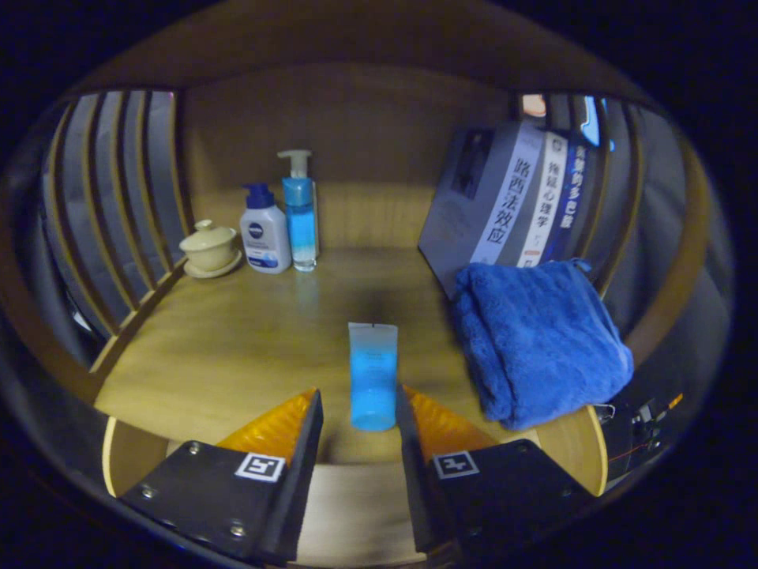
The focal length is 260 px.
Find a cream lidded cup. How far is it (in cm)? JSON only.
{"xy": [210, 246], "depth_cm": 29.0}
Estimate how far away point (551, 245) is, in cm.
24.2
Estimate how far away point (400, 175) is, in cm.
34.6
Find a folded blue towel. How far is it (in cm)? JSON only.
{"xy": [541, 343], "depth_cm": 16.2}
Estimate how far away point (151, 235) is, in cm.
24.8
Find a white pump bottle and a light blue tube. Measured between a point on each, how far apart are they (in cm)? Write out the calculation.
White pump bottle: pixel (265, 236), depth ~ 30.3 cm
Light blue tube: pixel (373, 371), depth ~ 18.6 cm
Gap across the image ~ 19.9 cm
Depth gap = 30.3 - 18.6 = 11.7 cm
Distance = sqrt(gap across the image**2 + depth gap**2) = sqrt(19.9**2 + 11.7**2) = 23.1 cm
